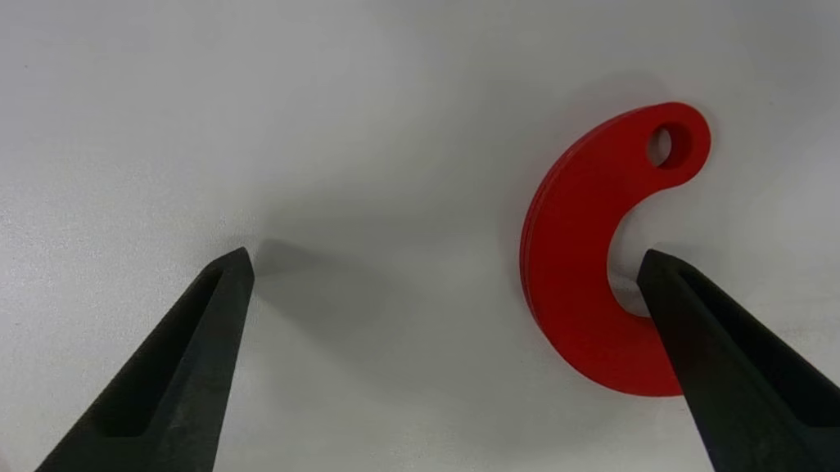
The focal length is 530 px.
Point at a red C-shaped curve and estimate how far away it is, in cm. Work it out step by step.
Pixel: (602, 177)
Edge pixels: (593, 380), (625, 113)
Apparent size = √((625 − 593)² + (380 − 113)²) = 269 px
Actual size ≈ 6.2 cm
Distance = focal length × actual size ÷ apparent size = 530 × 6.2 ÷ 269 = 12.2 cm
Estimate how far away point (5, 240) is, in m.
0.129
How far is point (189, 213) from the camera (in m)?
0.127
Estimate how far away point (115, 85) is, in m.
0.121
